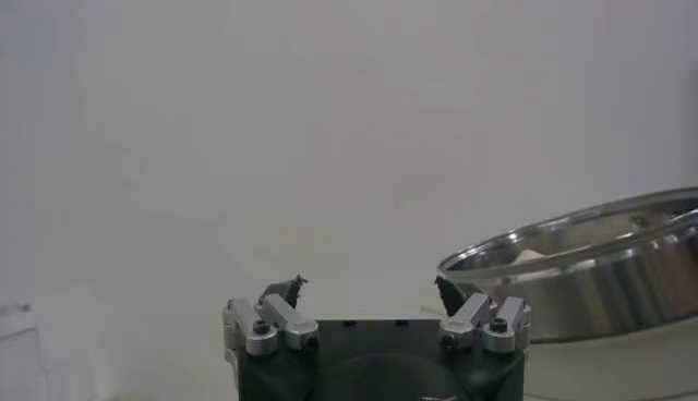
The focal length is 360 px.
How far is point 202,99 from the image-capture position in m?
0.701

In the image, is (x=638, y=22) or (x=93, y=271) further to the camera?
(x=638, y=22)

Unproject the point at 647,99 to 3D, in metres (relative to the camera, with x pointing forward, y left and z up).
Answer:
(0.821, -0.686, 0.236)

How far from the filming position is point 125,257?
2.203 ft

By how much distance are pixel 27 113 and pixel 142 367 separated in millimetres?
518

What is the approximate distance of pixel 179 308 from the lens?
676 mm

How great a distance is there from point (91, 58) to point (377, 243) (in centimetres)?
65.6

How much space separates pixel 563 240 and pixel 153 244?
2.296 ft

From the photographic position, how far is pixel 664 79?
83.2 cm

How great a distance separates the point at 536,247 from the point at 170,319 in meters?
0.649

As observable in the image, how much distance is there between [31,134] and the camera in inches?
26.00

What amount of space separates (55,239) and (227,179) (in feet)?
1.087

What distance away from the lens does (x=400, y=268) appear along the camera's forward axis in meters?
0.722

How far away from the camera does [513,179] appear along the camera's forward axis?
0.762 m

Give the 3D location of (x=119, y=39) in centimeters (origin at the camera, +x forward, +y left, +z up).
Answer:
(68.4, 44.6, 31.2)

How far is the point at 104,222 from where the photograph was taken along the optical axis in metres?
0.670

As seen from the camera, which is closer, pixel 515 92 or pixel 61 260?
pixel 61 260

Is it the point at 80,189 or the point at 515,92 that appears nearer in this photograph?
the point at 80,189

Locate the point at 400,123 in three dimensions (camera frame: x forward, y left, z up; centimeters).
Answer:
(74.5, -10.4, 16.2)

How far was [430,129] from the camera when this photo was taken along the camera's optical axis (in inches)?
29.58

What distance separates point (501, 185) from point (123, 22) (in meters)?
0.821
